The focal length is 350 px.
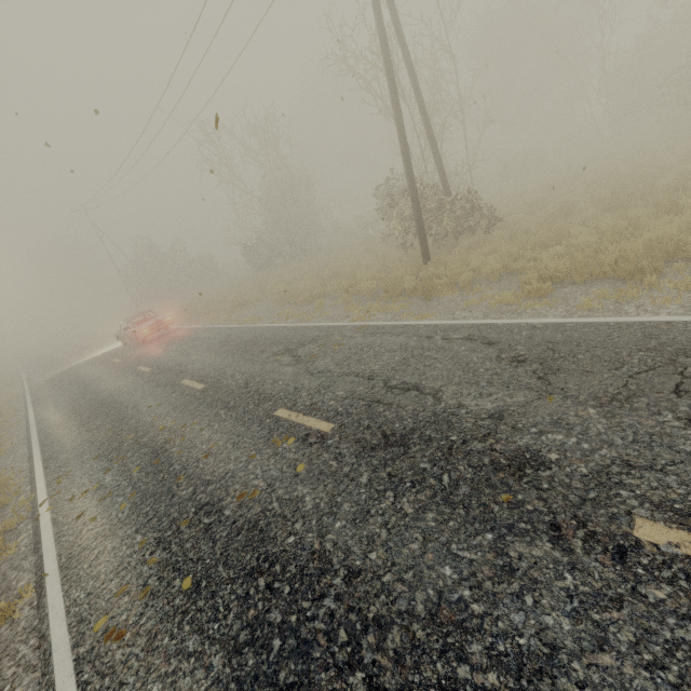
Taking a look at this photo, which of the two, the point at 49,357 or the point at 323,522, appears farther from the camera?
the point at 49,357

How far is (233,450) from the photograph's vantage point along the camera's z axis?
5590 millimetres

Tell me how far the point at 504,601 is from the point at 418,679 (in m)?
0.78

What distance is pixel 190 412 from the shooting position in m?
7.61

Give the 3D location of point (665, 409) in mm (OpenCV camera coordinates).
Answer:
(3152, 633, 3402)

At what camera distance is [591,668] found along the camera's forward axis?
2035 mm

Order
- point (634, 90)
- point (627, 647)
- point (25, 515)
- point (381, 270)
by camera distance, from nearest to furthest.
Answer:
point (627, 647)
point (25, 515)
point (381, 270)
point (634, 90)

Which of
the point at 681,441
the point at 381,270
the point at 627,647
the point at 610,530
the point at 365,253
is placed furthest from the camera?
the point at 365,253

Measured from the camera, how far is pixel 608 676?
78.2 inches

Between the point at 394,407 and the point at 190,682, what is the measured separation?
350 cm

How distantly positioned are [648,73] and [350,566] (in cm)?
3278

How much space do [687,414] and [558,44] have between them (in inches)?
1174

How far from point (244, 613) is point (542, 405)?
3770mm

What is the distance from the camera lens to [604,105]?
22.3m

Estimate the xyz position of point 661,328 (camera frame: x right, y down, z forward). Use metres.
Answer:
(4.23, -0.22, 4.62)

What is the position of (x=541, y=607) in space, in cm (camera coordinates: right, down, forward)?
(135, 180, 237)

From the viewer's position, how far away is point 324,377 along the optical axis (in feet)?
22.3

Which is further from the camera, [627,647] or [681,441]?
[681,441]

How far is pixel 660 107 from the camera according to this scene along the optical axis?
19.8 metres

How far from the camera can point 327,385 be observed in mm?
6406

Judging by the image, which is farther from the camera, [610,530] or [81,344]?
[81,344]

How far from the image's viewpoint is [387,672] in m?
2.38
